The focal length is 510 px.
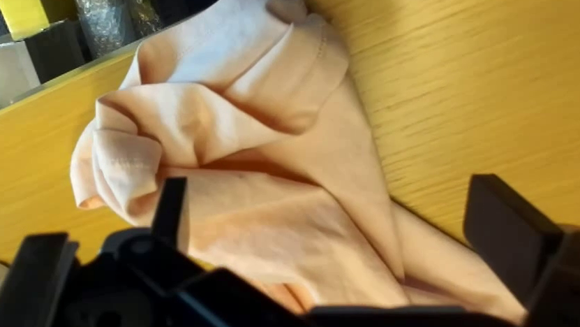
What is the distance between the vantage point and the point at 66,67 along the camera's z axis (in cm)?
65.0

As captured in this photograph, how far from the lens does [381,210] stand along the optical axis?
284 mm

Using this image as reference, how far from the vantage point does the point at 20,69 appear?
0.604 metres

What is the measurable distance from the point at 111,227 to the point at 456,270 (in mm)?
207

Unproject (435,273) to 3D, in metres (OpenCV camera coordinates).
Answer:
(0.084, 0.064, 0.313)

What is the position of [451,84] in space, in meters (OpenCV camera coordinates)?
(0.081, -0.040, 0.267)

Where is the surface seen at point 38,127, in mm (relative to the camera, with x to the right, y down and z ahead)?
(-143, -20, 278)

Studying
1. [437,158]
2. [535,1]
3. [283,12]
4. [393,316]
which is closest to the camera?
[393,316]

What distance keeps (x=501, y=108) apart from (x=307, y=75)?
110 mm

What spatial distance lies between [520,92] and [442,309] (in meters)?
0.197

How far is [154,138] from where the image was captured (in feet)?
0.790

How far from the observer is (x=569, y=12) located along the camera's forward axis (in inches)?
9.88

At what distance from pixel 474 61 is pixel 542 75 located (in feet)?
0.111

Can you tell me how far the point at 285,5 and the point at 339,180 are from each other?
97 mm

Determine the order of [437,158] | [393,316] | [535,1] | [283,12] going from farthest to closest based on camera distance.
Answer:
1. [437,158]
2. [535,1]
3. [283,12]
4. [393,316]

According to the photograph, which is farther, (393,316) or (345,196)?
(345,196)

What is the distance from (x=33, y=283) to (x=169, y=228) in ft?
0.114

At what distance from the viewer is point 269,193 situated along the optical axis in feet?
0.819

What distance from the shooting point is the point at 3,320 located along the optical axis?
0.087m

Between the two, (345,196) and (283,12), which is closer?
(283,12)

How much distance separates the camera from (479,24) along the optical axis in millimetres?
253

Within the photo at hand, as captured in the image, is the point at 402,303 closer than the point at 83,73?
No

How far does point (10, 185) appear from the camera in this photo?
0.296m
